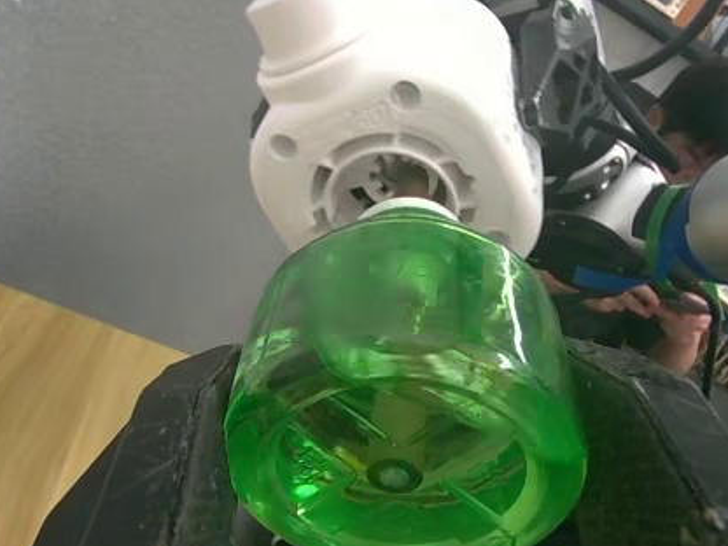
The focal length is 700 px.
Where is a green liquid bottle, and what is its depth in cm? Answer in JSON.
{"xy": [401, 427], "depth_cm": 8.2}
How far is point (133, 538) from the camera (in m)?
0.061
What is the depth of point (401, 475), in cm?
8.7
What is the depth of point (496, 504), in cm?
8.6
